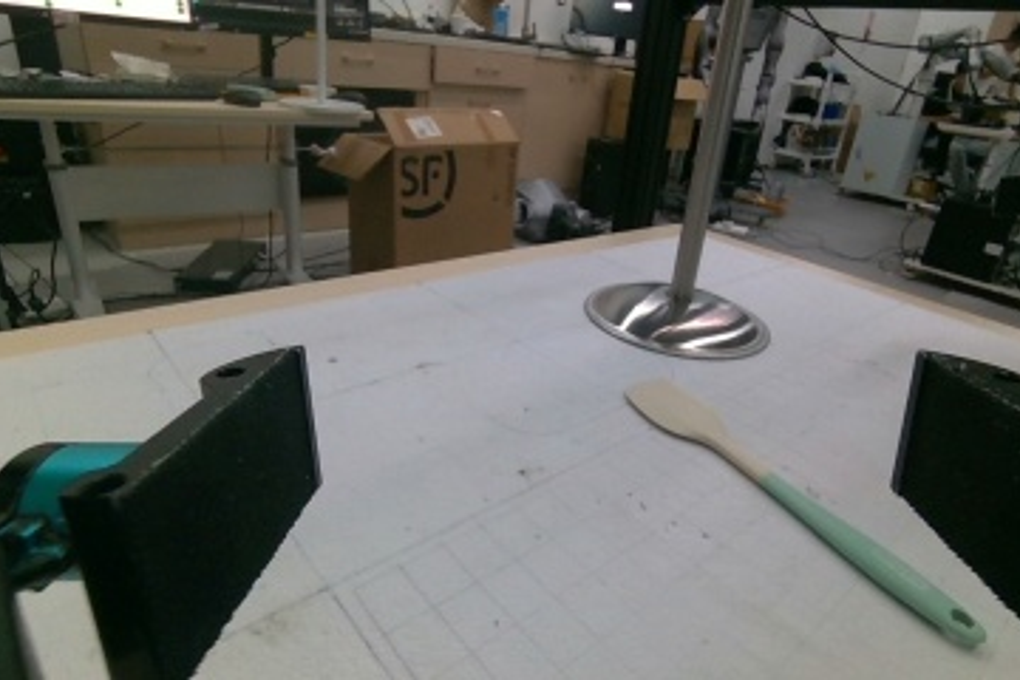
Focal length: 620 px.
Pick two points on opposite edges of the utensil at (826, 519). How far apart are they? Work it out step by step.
Actual size ≈ 21.3 cm
Edges: (642, 386), (984, 634)
Apparent size = √((984 − 642)² + (634 − 386)²) = 422 px
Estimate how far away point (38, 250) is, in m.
2.083
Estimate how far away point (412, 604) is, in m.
0.227
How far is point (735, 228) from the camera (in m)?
3.299
